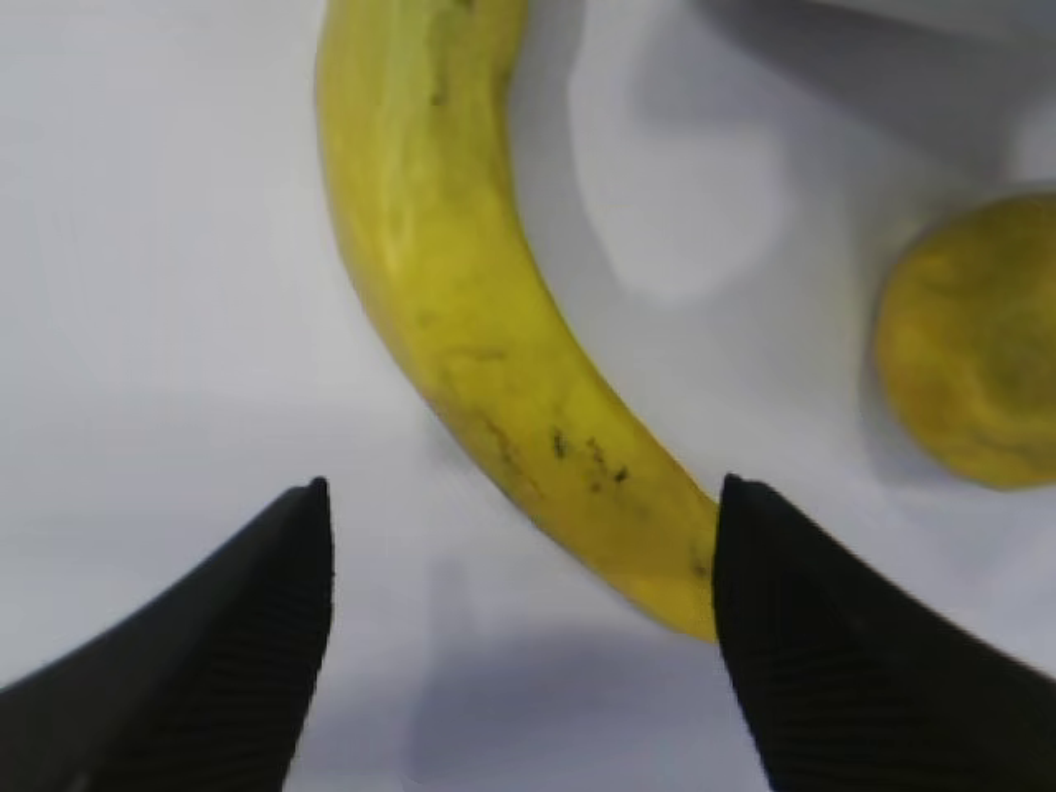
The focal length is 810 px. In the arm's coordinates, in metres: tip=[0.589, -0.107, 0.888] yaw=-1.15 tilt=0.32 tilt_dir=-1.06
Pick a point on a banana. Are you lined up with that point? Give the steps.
Banana: at (480, 330)
Where the gripper would land: (453, 419)
Offset right in the image ≈ 0.006 m
Offset up in the image ≈ 0.018 m
Image right, in the arm's axes = (cos(yaw), sin(yaw)) = (cos(-1.15), sin(-1.15)) = (0.408, -0.913)
Image up, in the arm's axes = (-sin(yaw), cos(yaw)) = (0.913, 0.408)
Move = offset right × image right + offset up × image up = 0.006 × (0.408, -0.913) + 0.018 × (0.913, 0.408) = (0.019, 0.002) m
New position = tip + move = (0.589, -0.107) + (0.019, 0.002) = (0.608, -0.105) m
Distance to move = √(0.019² + 0.002²) = 0.019 m
Lined up (within 0.02 m)? 0.019 < 0.02, so yes
